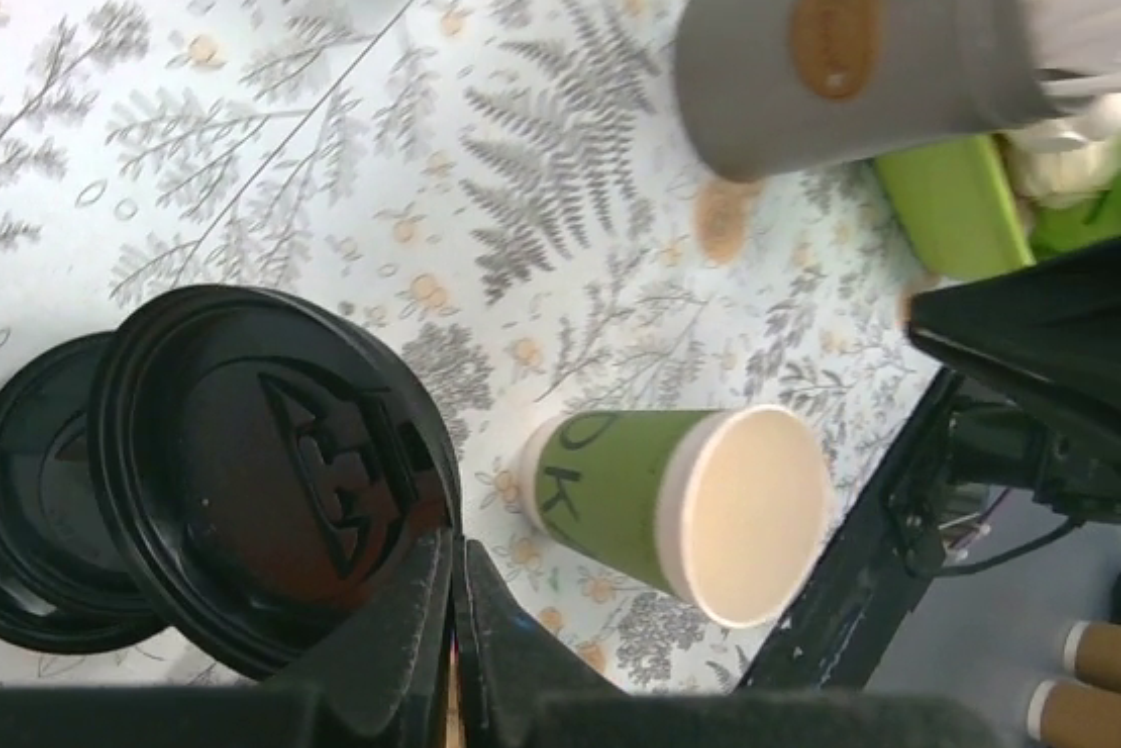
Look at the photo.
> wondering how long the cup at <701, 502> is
~123 millimetres
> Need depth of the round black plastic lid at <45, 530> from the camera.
~236 millimetres
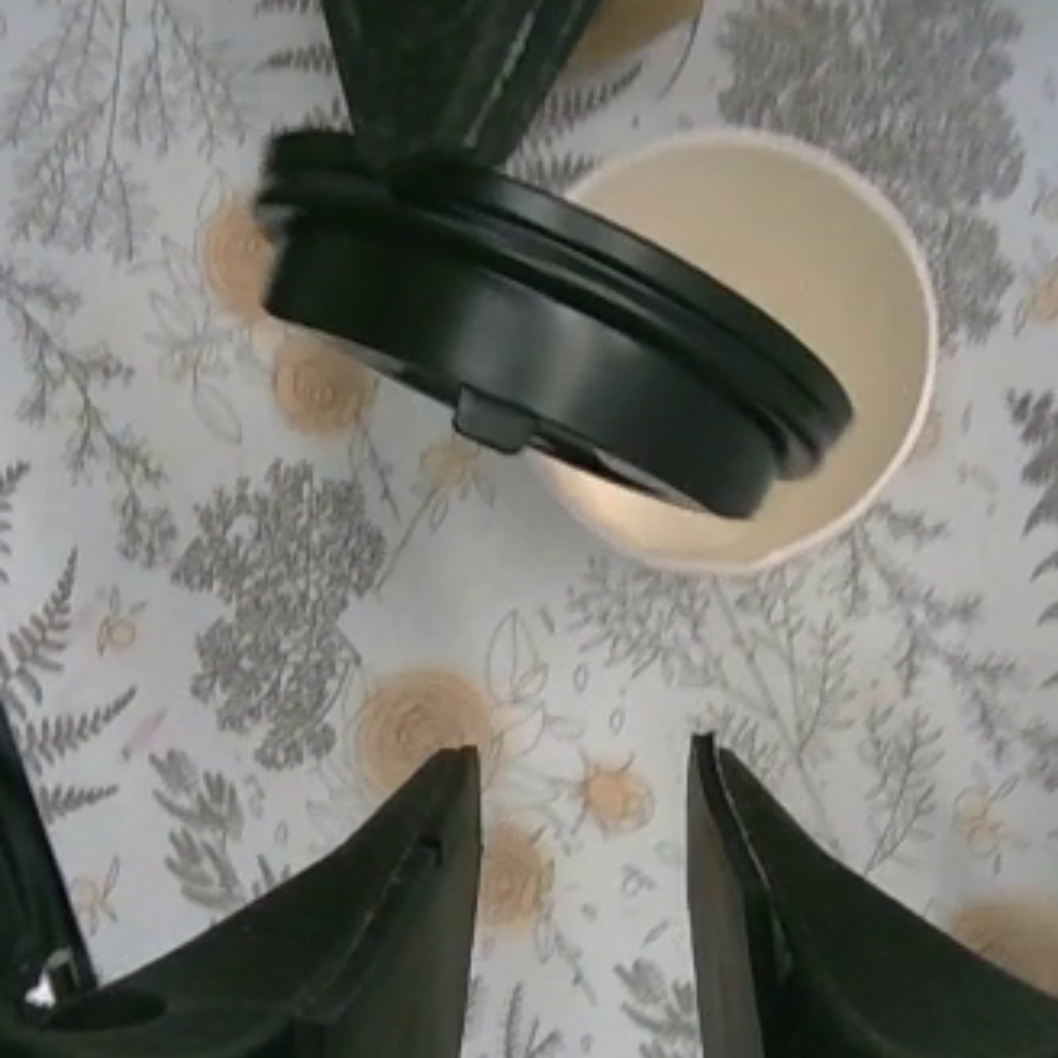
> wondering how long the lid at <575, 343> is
~81 millimetres
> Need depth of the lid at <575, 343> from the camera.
~147 millimetres
